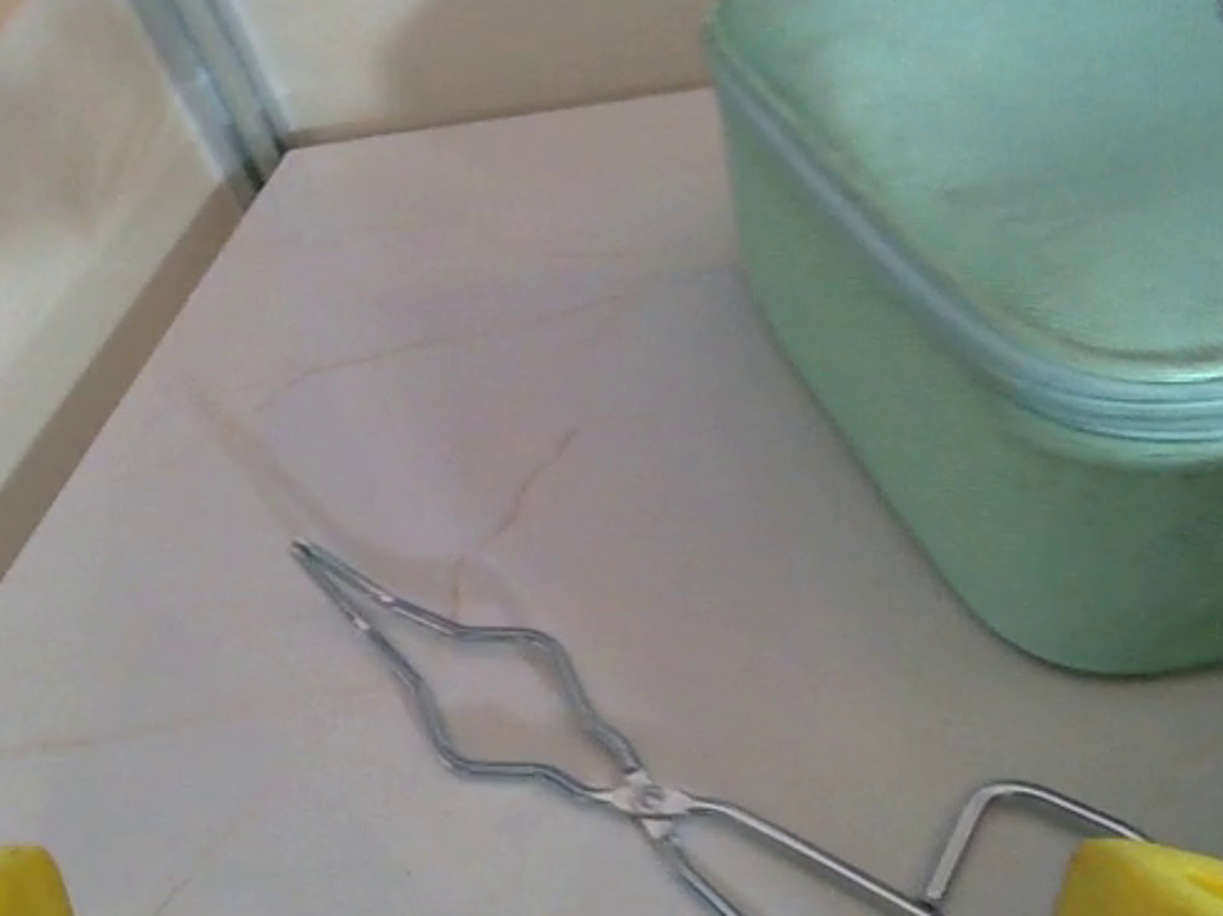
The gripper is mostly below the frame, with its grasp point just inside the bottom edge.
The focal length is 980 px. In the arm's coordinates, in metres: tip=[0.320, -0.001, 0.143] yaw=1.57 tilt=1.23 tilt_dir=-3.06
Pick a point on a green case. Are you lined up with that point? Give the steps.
Green case: at (1042, 308)
Spot straight below the gripper: below the picture
Gap right in the picture ≈ 0.086 m
Gap up in the picture ≈ 0.115 m
Picture right, in the arm's axes = (cos(yaw), sin(yaw)) = (cos(1.57), sin(1.57)) = (0.001, 1.000)
Picture up, in the arm's axes = (-sin(yaw), cos(yaw)) = (-1.000, 0.001)
Move = gap right × picture right + gap up × picture up = 0.086 × (0.001, 1.000) + 0.115 × (-1.000, 0.001) = (-0.115, 0.086) m
New position = tip + move = (0.320, -0.001) + (-0.115, 0.086) = (0.205, 0.085) m
Distance to move = √((-0.115)² + 0.086²) = 0.144 m
Lined up (within 0.02 m)? 0.144 ≥ 0.02, so no
